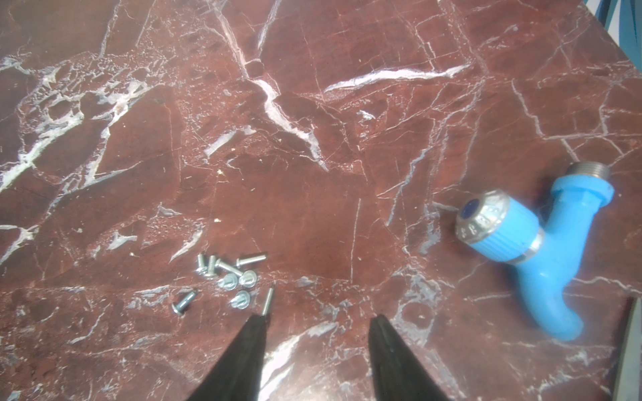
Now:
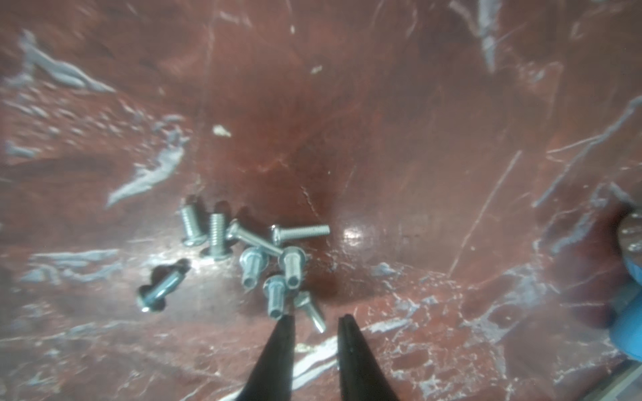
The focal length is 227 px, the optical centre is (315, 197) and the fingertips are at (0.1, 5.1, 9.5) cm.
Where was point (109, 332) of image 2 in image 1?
[153, 343]
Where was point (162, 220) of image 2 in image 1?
[190, 265]
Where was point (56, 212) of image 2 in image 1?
[150, 268]
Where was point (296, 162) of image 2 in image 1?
[248, 226]
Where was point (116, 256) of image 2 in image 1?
[167, 288]
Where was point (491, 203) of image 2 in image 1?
[357, 228]
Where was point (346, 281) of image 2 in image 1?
[283, 293]
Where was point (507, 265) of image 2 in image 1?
[392, 267]
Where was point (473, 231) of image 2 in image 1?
[354, 247]
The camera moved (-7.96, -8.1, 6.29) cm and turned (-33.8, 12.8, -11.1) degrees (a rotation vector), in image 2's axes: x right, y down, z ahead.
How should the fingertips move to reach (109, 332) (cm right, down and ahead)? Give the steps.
Same point in image 1: (153, 343)
Lens distortion: small
With the camera's turn undone = (153, 343) rotated by (33.8, -12.8, 11.1) degrees = (80, 167)
Shift in y = 167 - 332 = -165 px
Pixels from centre = 167 - 197 = -30 px
Depth = (focal length * move down - pixels from centre * move ahead) / shift = (227 * (-8.1) - (-30) * 6.29) / (-165) = (-1838.7 - (-188.7)) / (-165) = -1650 / (-165) = 10.0 cm
Right of the camera ~ -9.2 cm
Down from the camera ~ 5.6 cm
From the fingertips = (right, down, depth) - fingertips = (-9.2, 5.6, 10.0) - (0.1, 5.1, 9.5) = (-9.3, 0.5, 0.5) cm
Between the fingers? no
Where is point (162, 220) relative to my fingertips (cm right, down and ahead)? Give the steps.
Same point in image 1: (190, 265)
Lens distortion: small
With the camera's turn undone = (190, 265) rotated by (33.8, -12.8, 11.1) degrees = (107, 89)
Shift in y = 89 - 220 = -131 px
Pixels from centre = 89 - 197 = -108 px
Depth = (focal length * move down - pixels from centre * move ahead) / shift = (227 * (-8.1) - (-108) * 6.29) / (-131) = (-1838.7 - (-679.32)) / (-131) = -1159.38 / (-131) = 8.9 cm
Right of the camera = (x - centre x) * depth / focal length = (162 - 315) * 8.9 / 227 = -6.0 cm
Down from the camera = (y - centre y) * depth / focal length = (220 - 197) * 8.9 / 227 = 0.9 cm
From the fingertips = (right, down, depth) - fingertips = (-6.0, 0.9, 8.9) - (0.1, 5.1, 9.5) = (-6.1, -4.2, -0.6) cm
Between the fingers? no
